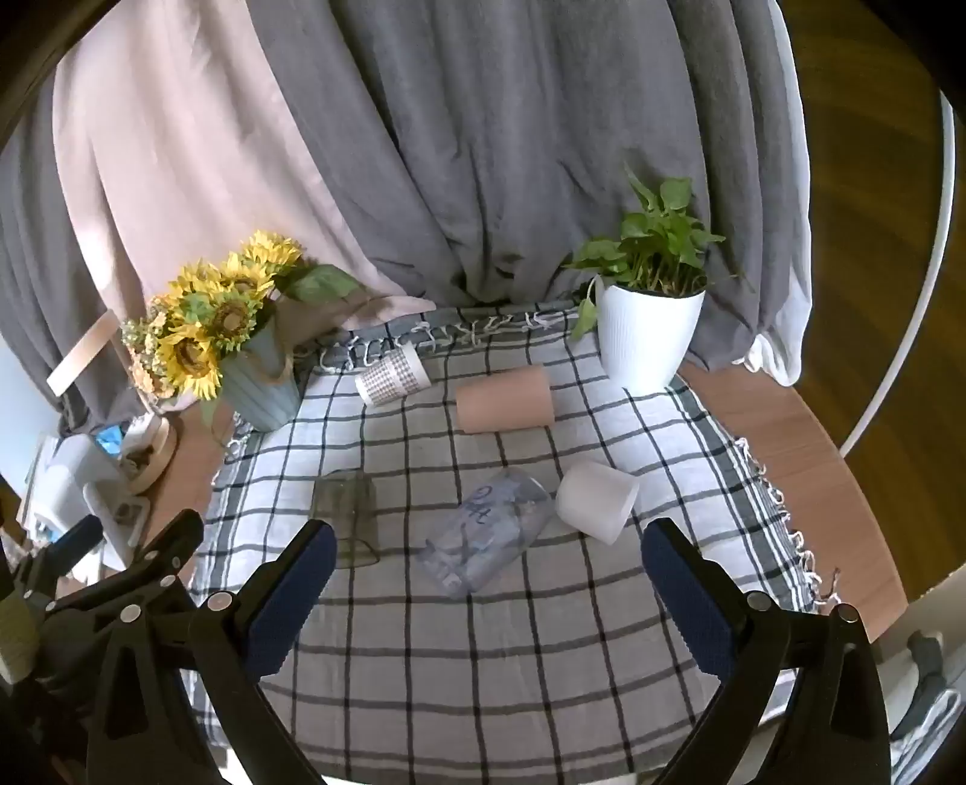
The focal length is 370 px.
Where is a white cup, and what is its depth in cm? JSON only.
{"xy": [595, 497], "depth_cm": 31.1}
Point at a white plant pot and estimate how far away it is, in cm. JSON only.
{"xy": [645, 333], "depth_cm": 39.6}
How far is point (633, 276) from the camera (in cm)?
37.9
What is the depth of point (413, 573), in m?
0.34
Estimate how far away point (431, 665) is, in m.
0.27
